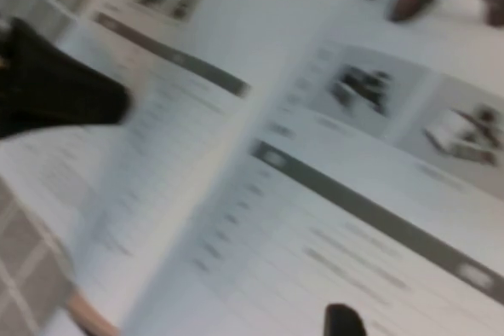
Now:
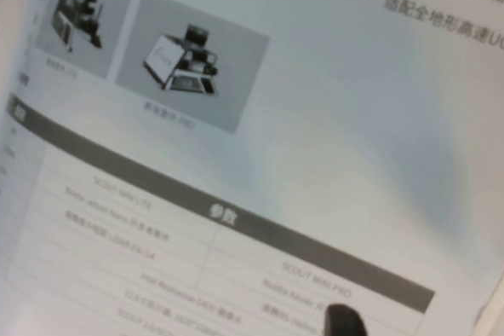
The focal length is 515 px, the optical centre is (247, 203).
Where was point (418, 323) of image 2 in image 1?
out of view
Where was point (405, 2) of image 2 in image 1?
out of view
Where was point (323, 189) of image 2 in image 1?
out of view
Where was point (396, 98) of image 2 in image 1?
out of view
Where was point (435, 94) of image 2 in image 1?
out of view
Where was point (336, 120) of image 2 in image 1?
out of view
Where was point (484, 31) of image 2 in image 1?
out of view
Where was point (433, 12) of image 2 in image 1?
out of view
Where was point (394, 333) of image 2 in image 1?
out of view
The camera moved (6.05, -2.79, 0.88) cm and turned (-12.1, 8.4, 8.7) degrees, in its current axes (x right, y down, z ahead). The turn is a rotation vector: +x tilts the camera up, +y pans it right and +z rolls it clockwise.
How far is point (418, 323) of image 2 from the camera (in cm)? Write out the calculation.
Same point in image 1: out of view, so can't triangulate
Depth by eye ≈ 16.3 cm
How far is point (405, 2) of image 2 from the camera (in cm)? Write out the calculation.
Same point in image 1: out of view, so can't triangulate
Depth by eye ≈ 15.3 cm
